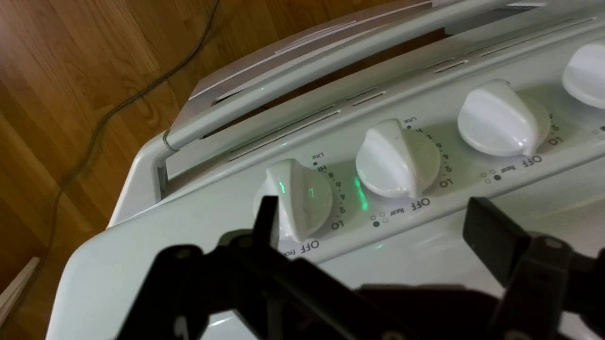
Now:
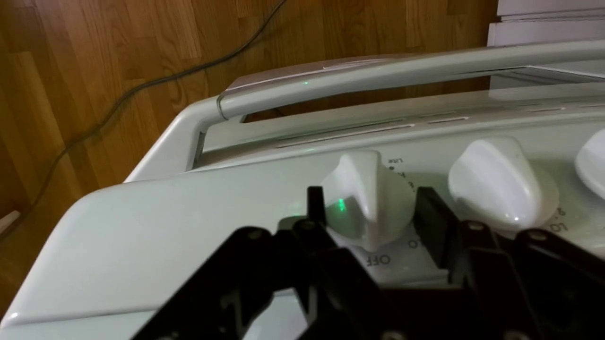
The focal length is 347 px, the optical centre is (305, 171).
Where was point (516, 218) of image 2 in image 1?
[404, 189]
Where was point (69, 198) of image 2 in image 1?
[80, 233]
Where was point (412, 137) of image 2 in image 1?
[334, 126]
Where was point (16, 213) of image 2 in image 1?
[36, 259]
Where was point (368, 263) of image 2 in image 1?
[303, 251]
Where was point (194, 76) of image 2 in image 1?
[159, 88]
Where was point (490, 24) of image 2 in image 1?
out of view
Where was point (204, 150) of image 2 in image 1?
[169, 178]
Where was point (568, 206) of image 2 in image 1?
[454, 162]
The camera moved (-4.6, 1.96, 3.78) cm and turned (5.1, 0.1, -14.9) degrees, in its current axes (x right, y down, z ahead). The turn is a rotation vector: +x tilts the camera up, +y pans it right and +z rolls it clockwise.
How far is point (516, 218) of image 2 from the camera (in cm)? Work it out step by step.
In image 1: (404, 189)
Lens distortion: small
With the camera's turn undone = (404, 189) rotated by (-5.1, -0.1, 14.9) degrees = (392, 245)
Disparity in x = 392 - 516 = -124 px
Pixels from centre = 392 - 305 = 87 px
Depth = (focal length · move right - pixels from centre · move ahead) / disparity = (347 · (-4.6) - 87 · 3.78) / (-124) = (-1596.2 - 328.86) / (-124) = -1925.06 / (-124) = 15.5 cm
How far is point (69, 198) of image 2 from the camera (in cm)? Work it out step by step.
In image 1: (80, 233)
Lens distortion: small
With the camera's turn undone = (80, 233) rotated by (-5.1, -0.1, 14.9) degrees = (64, 204)
Disparity in y = 204 - 198 = 6 px, too small to triangulate
Estimated depth ≈ 113.9 cm
